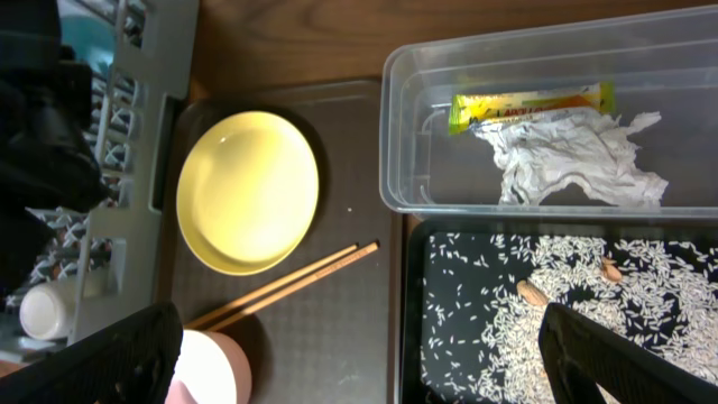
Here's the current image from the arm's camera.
**Question:** side-to-side offset of the yellow plate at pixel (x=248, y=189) from fingertips
(A) 5.0 inches left
(B) 5.0 inches right
**Answer:** (A)

**Question:** Where's the grey dish rack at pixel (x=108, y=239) relative to the claw, left or right?
(A) right
(B) left
**Answer:** (B)

**Question:** How much reach is still needed along the approach axis to get level with the grey dish rack?
(A) 10.6 inches
(B) 5.7 inches
**Answer:** (A)

**Question:** What depth does the camera see the yellow plate at?
(A) 16.8 inches
(B) 9.0 inches
**Answer:** (A)

